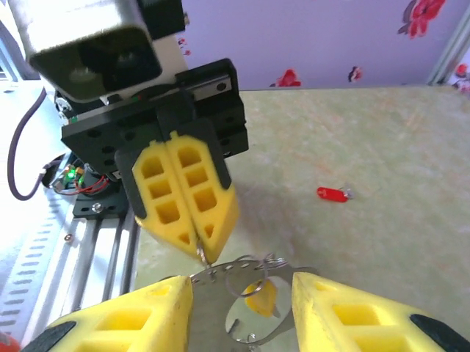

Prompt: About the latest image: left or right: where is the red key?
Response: right

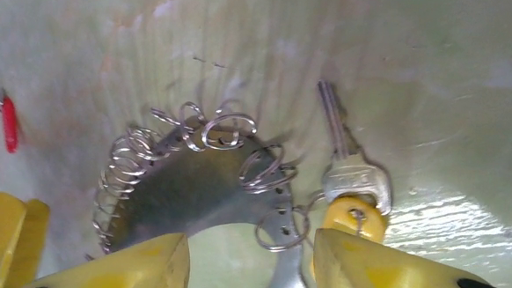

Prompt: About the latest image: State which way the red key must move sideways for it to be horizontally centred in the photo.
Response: right

